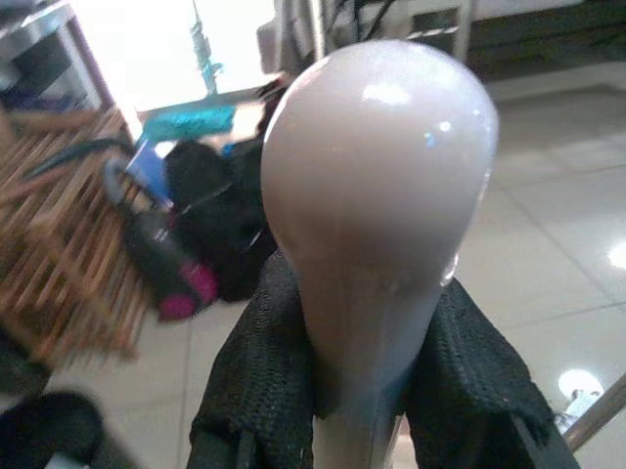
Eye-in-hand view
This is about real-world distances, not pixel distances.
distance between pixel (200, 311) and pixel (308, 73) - 109.8 centimetres
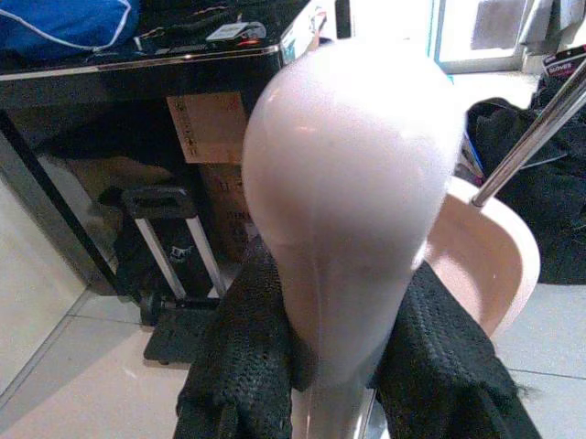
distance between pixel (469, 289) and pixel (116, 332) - 93.4 centimetres
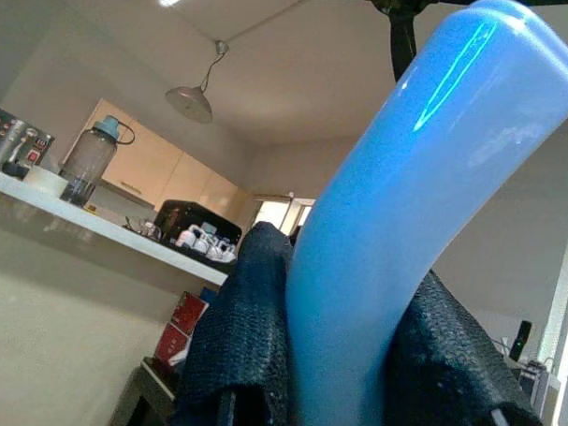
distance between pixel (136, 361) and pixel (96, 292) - 23.3 centimetres
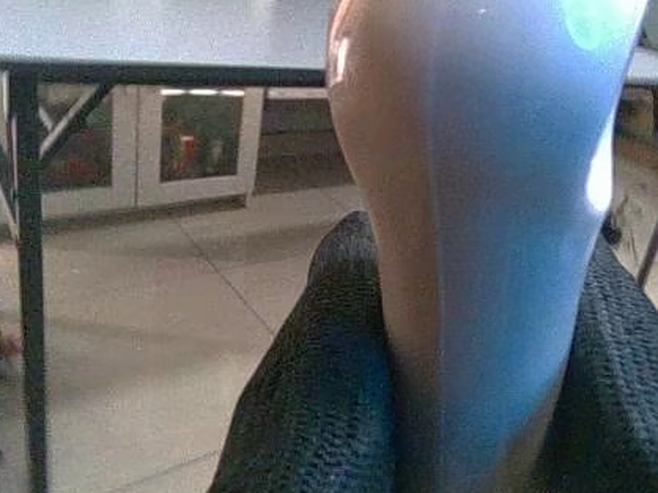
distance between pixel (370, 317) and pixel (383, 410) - 0.9 centimetres
